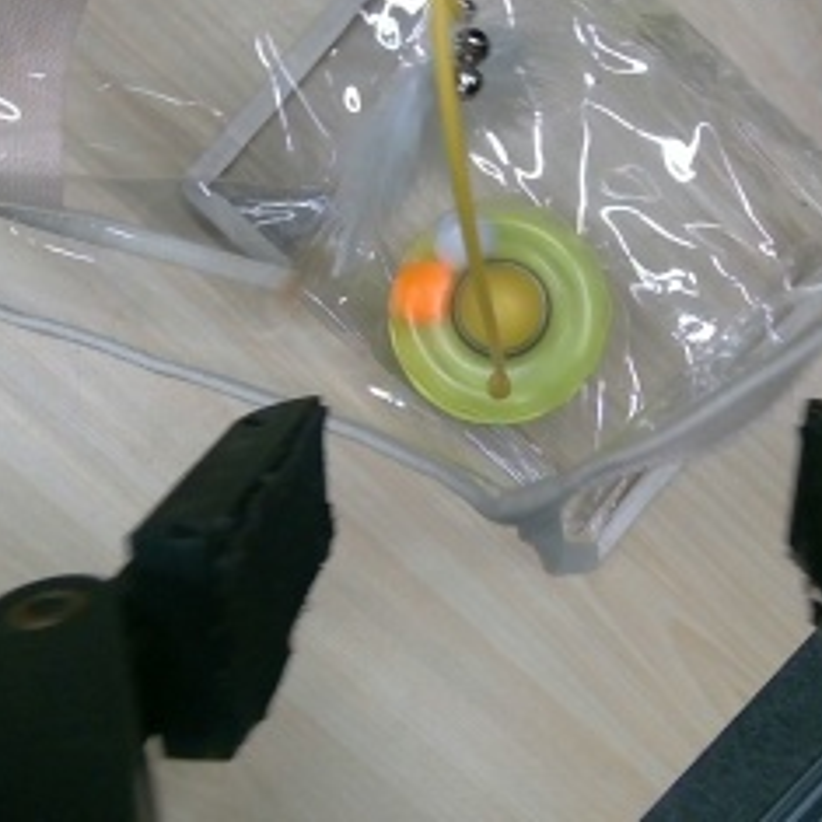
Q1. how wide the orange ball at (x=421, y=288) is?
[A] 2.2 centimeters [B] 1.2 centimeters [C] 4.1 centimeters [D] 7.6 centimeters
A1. [A] 2.2 centimeters

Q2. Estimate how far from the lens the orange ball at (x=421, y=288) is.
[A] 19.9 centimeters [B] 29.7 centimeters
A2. [B] 29.7 centimeters

